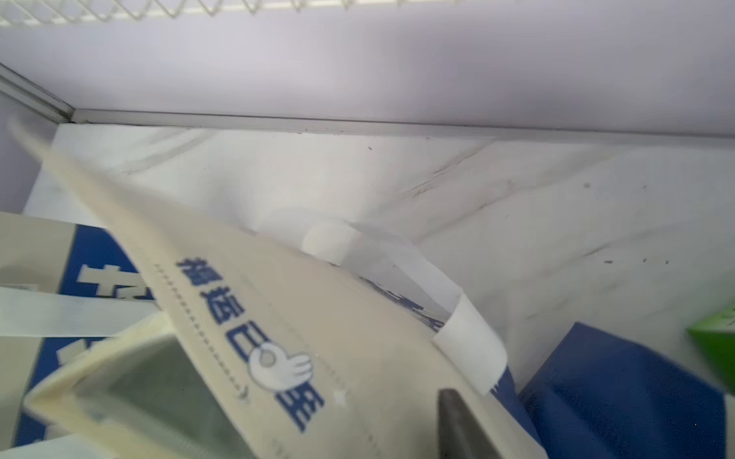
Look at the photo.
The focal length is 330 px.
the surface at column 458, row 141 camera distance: 39.0 cm.
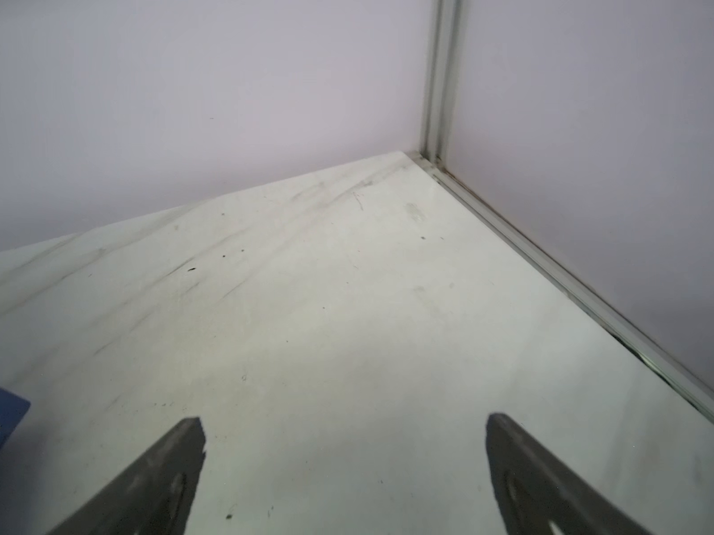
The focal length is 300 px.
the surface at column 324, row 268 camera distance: 27.9 cm.
